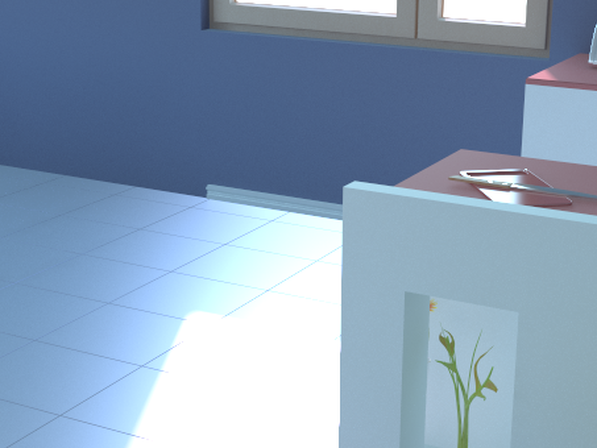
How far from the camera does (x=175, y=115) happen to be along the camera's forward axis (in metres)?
4.97

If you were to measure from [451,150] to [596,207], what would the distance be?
2222 millimetres

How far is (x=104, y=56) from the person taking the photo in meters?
5.07

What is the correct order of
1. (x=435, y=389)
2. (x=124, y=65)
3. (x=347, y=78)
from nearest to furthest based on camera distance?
1. (x=435, y=389)
2. (x=347, y=78)
3. (x=124, y=65)

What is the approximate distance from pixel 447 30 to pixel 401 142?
0.47 meters

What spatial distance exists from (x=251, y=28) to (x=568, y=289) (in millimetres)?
3006

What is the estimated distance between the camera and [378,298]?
2.15 meters

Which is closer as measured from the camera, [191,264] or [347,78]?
[191,264]

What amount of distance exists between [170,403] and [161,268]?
1094mm

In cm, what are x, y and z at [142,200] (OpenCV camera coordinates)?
(-65, -10, 495)

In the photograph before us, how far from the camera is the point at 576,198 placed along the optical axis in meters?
2.25

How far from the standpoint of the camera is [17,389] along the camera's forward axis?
318 centimetres

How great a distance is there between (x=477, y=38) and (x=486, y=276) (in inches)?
94.5

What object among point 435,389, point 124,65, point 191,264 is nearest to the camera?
point 435,389

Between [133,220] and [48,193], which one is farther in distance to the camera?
[48,193]

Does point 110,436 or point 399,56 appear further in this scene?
point 399,56

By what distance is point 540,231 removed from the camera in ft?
6.45

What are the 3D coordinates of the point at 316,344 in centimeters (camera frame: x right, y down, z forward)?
(6, 36, 348)

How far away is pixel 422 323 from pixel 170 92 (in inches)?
115

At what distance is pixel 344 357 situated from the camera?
2222 mm

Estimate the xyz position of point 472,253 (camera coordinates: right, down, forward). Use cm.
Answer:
(30, 5, 204)

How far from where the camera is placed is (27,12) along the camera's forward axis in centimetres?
521

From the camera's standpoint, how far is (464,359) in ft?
8.21
